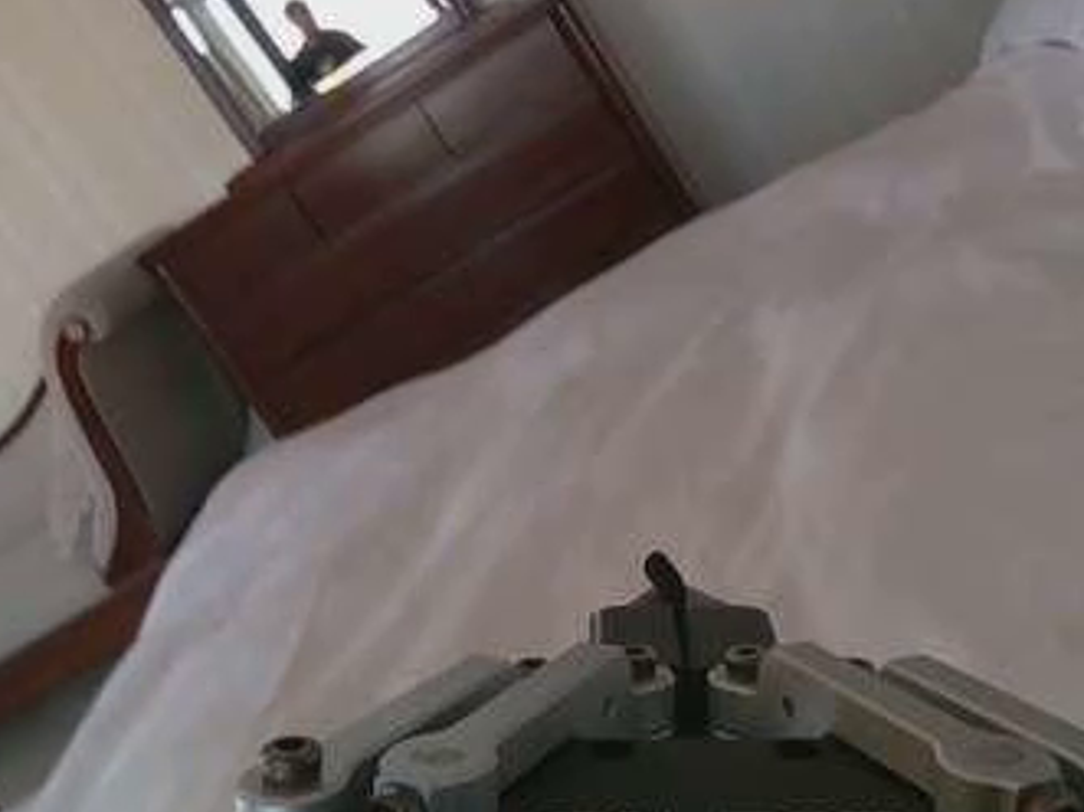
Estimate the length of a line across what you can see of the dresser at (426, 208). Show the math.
Actual span ≈ 110.5 cm
Edge pixels: (208, 339), (623, 90)
Span in pixels = sqrt((623 - 208)^2 + (339 - 90)^2) = 484 px
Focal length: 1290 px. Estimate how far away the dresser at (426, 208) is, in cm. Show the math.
Depth = focal length * actual span / span in pixels = 1290 * 110.5 / 484 = 294.5 cm
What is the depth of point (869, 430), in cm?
71.1
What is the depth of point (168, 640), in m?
1.152
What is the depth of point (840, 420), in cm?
74.2
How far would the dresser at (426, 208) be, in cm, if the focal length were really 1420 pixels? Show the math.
Depth = focal length * actual span / span in pixels = 1420 * 110.5 / 484 = 324.2 cm
